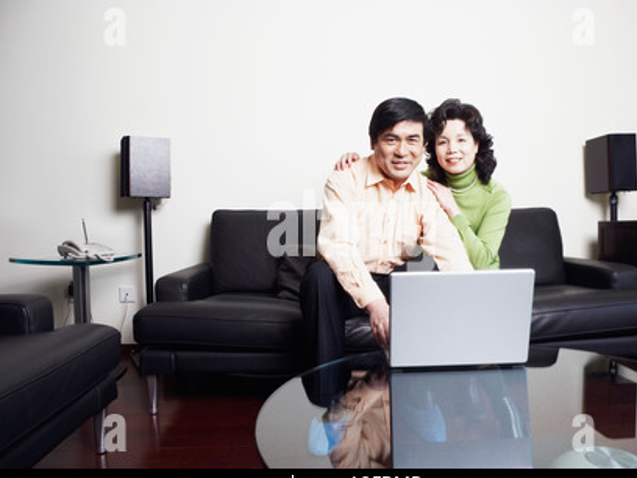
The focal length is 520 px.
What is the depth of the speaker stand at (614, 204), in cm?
278.2
